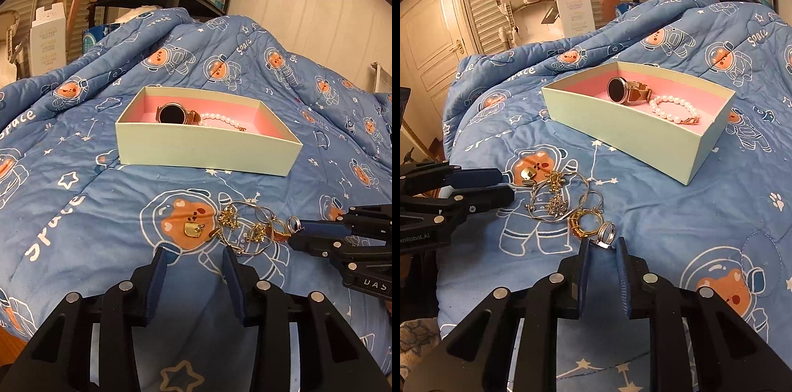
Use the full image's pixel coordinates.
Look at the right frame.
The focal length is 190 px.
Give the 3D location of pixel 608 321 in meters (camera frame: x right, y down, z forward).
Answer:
(0.007, 0.073, 0.091)

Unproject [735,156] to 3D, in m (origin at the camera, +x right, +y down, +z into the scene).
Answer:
(0.146, -0.042, 0.152)

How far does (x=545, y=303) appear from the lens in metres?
0.062

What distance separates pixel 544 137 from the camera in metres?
0.205

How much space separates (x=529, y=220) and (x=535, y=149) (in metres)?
0.089

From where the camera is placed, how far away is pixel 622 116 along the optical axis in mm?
139

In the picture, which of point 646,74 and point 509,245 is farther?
point 646,74

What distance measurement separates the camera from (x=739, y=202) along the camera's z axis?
0.404ft

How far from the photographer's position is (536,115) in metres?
0.244

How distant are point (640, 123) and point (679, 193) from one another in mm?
63

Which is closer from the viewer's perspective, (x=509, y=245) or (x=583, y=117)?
(x=509, y=245)

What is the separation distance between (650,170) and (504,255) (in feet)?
0.444

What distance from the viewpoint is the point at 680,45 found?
0.246 meters

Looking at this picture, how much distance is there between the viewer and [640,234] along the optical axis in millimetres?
123

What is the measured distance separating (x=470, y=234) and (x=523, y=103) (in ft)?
0.790

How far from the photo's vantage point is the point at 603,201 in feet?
0.467

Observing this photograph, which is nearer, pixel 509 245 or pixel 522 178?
pixel 509 245
